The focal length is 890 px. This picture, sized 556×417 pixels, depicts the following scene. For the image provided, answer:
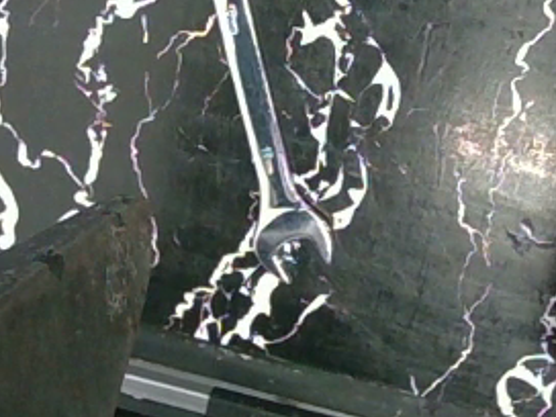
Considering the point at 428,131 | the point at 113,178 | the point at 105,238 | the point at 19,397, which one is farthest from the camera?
the point at 113,178

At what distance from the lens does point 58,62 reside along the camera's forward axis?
1.310 feet

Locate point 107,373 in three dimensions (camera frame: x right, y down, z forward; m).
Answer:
(-0.024, 0.024, 0.140)

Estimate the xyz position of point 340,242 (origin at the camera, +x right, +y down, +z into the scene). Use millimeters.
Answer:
(29, 14, 400)

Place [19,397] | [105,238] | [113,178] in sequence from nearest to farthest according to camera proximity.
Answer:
1. [19,397]
2. [105,238]
3. [113,178]

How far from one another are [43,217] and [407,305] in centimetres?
17.0

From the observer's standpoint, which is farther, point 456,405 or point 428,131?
point 456,405

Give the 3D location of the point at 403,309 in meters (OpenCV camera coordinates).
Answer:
(0.058, 0.045, 0.405)

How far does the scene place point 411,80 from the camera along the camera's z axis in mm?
370

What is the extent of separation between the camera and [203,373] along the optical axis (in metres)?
0.439

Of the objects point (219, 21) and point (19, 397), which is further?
point (219, 21)

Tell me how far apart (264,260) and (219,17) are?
0.111 m

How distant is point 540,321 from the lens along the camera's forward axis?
39.3cm

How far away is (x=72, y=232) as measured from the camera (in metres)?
0.129

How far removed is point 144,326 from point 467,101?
18.4 cm

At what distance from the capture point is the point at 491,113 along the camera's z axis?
1.204ft

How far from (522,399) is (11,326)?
1.120ft

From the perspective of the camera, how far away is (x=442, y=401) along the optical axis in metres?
0.416

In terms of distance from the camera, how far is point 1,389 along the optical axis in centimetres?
10.6

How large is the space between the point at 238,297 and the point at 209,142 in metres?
0.074

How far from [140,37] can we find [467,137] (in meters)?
0.147

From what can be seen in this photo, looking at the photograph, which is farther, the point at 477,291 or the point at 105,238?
the point at 477,291

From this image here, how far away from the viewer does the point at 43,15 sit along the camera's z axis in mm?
394
